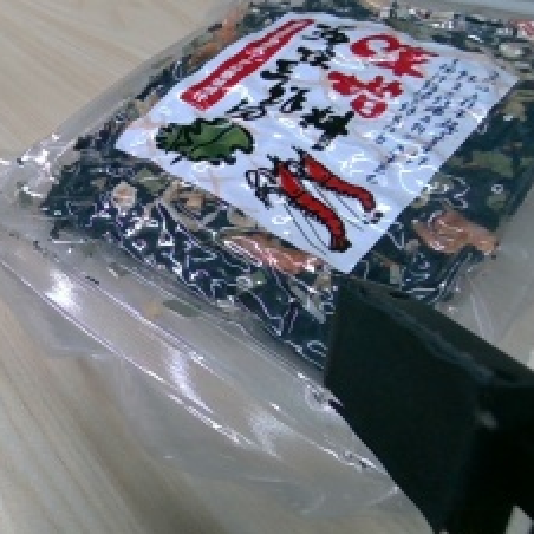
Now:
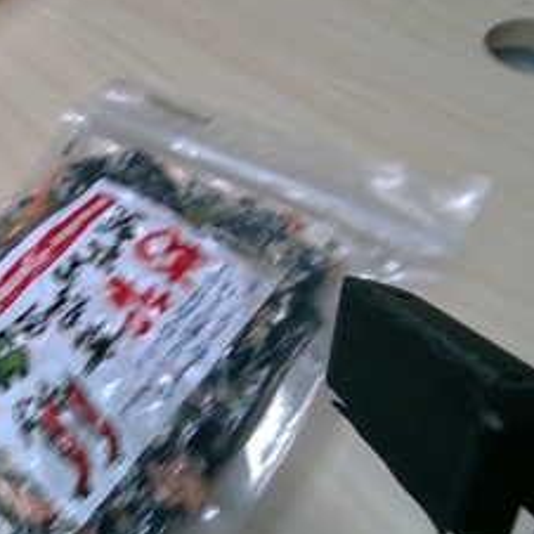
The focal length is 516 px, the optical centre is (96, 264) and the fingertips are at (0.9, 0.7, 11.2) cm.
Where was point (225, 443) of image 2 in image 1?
[503, 199]
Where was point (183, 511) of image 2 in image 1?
[472, 254]
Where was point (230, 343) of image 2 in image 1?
[482, 119]
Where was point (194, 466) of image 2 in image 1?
[471, 220]
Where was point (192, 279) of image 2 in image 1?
[422, 71]
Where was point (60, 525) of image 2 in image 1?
[320, 275]
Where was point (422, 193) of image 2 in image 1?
out of view
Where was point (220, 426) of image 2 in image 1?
[491, 187]
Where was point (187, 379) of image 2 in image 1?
[440, 149]
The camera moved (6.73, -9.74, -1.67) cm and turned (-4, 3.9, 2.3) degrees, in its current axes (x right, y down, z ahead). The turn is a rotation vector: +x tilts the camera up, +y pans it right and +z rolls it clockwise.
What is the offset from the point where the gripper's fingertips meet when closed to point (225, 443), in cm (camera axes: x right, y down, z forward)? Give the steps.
In image 1: (503, 199)
Lens distortion: small
Corrected for the turn = (503, 199) rotated by (4, -3.9, -2.3) degrees = (450, 151)
Parallax in y = 151 − 443 = -292 px
Pixels from centre = 151 − 264 = -113 px
Depth = (focal length × move down − pixels from centre × move ahead) / parallax = (516 × (-9.74) − (-113) × (-1.67)) / (-292) = (-5025.84 − 188.71) / (-292) = -5214.55 / (-292) = 17.9 cm
Right of the camera = (x − centre x) × depth / focal length = (225 − 96) × 17.9 / 516 = 4.5 cm
Down from the camera = (y − centre y) × depth / focal length = (443 − 264) × 17.9 / 516 = 6.2 cm
Offset = (right, down, depth) − fingertips = (4.5, 6.2, 17.9) − (0.9, 0.7, 11.2) = (3.6, 5.5, 6.7) cm
Between the fingers? no
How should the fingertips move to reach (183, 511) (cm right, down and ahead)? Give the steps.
In image 1: (472, 254)
Lens distortion: small
Corrected for the turn = (472, 254) rotated by (4, -3.9, -2.3) degrees = (421, 205)
Parallax in y = 205 − 511 = -306 px
Pixels from centre = 205 − 264 = -59 px
Depth = (focal length × move down − pixels from centre × move ahead) / parallax = (516 × (-9.74) − (-59) × (-1.67)) / (-306) = (-5025.84 − 98.53) / (-306) = -5124.37 / (-306) = 16.7 cm
Right of the camera = (x − centre x) × depth / focal length = (183 − 96) × 16.7 / 516 = 2.8 cm
Down from the camera = (y − centre y) × depth / focal length = (511 − 264) × 16.7 / 516 = 8.0 cm
Offset = (right, down, depth) − fingertips = (2.8, 8.0, 16.7) − (0.9, 0.7, 11.2) = (1.9, 7.3, 5.5) cm
Between the fingers? no
